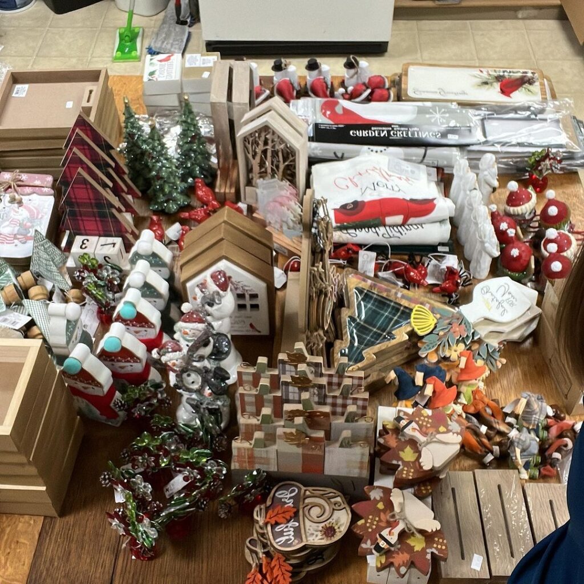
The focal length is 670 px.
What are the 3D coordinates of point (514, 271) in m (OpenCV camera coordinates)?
(0.49, -0.05, 1.47)

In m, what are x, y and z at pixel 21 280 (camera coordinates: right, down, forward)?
(-0.57, -0.02, 1.40)

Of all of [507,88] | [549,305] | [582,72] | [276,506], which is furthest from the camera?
[582,72]

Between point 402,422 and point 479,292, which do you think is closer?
point 402,422

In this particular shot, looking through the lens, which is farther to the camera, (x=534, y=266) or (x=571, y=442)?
(x=534, y=266)

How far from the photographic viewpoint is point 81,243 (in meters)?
1.47

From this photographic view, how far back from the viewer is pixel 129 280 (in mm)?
1314

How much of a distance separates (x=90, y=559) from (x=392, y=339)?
673 mm

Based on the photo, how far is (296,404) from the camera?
106cm

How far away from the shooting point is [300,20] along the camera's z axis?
2.70m

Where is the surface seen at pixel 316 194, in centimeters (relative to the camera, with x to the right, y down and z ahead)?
(6, -23, 158)

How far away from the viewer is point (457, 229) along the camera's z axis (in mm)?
1597

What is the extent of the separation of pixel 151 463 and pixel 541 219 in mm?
1017

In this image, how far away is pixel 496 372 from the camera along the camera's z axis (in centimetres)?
134

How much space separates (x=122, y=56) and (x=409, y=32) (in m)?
1.28

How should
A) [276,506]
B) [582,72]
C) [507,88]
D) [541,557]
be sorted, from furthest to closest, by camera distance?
[582,72], [507,88], [276,506], [541,557]

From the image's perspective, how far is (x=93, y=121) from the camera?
63.7 inches

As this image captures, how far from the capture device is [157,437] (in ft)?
3.76

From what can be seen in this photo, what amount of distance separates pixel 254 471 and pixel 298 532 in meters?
0.12

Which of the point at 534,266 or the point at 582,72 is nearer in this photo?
the point at 534,266

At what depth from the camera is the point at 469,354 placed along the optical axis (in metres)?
1.30

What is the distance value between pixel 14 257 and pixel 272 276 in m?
0.59

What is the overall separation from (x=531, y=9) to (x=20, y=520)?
297 cm
